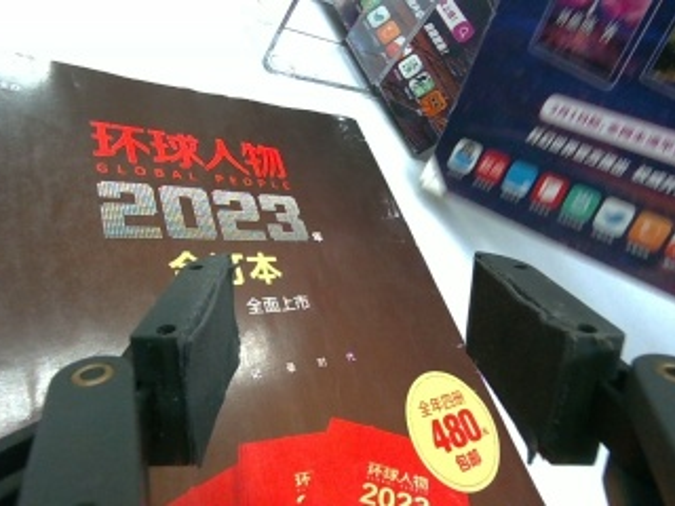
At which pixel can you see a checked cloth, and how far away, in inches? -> I don't see any checked cloth in this image.
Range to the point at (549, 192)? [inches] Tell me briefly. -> I'd say 9.3in.
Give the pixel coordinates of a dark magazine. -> (28, 211)
